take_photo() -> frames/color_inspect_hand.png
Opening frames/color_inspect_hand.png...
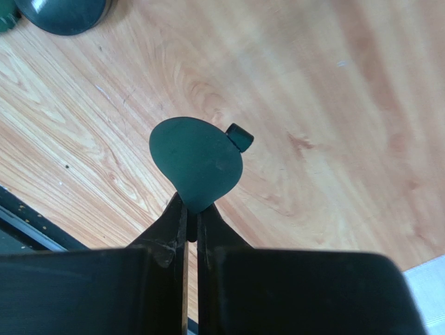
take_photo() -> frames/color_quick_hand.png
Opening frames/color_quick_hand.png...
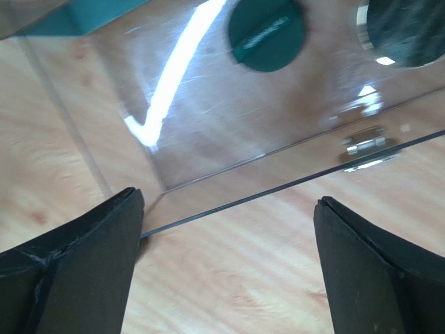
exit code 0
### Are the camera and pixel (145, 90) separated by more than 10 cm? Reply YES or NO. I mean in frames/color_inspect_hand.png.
YES

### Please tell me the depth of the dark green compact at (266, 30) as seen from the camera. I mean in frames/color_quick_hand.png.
~23.9 cm

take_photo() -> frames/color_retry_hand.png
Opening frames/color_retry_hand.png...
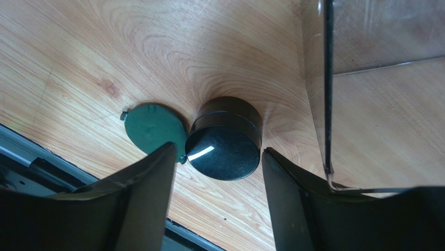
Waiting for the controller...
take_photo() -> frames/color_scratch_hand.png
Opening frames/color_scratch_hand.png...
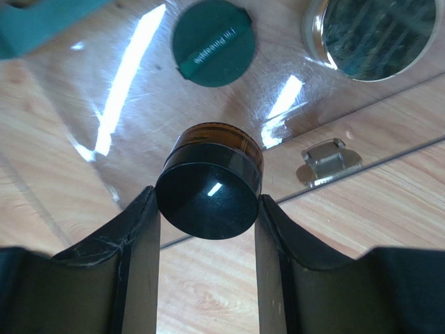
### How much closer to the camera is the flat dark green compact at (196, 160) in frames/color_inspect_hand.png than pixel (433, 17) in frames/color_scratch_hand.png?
2.8 cm

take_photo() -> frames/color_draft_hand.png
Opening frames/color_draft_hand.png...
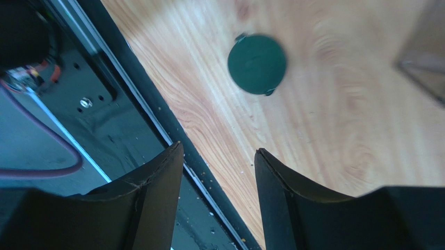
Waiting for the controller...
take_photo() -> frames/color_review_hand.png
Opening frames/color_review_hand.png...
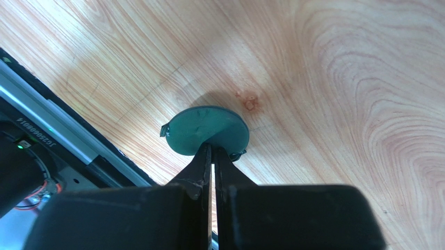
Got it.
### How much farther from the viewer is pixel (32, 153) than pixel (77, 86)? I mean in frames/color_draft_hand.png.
~8.9 cm

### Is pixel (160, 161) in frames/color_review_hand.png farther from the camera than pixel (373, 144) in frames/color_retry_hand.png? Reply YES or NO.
YES

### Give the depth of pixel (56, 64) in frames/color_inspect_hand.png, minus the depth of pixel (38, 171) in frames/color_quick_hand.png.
-16.0 cm

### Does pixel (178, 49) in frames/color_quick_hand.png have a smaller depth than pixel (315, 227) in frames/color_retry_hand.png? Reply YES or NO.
NO

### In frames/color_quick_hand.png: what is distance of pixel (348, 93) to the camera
~25.9 cm

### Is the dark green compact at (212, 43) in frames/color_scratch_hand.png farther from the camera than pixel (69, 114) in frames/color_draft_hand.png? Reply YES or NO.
NO

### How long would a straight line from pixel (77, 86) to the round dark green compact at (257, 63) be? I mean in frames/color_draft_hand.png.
~20.2 cm

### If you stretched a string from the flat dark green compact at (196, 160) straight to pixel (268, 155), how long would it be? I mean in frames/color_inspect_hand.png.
~12.0 cm

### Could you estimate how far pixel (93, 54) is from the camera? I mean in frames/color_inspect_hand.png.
~17.6 cm

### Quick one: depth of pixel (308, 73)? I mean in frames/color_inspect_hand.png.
~19.9 cm

